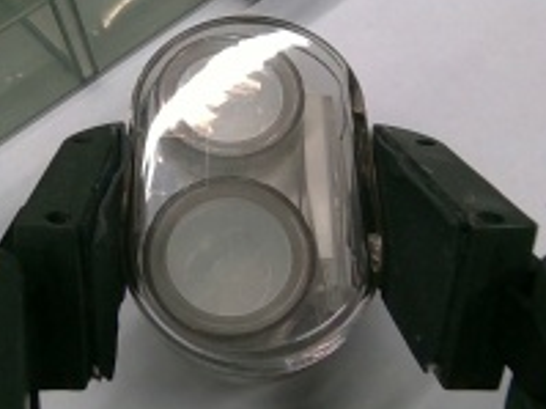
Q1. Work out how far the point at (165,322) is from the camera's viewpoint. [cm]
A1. approximately 7.8 centimeters

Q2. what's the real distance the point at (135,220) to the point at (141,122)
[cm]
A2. approximately 1.6 centimeters

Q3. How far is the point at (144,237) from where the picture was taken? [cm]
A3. approximately 8.3 centimeters

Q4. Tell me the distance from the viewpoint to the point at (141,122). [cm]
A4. approximately 9.1 centimeters

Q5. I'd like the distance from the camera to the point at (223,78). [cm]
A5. approximately 9.4 centimeters

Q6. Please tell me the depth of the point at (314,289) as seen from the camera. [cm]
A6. approximately 8.1 centimeters

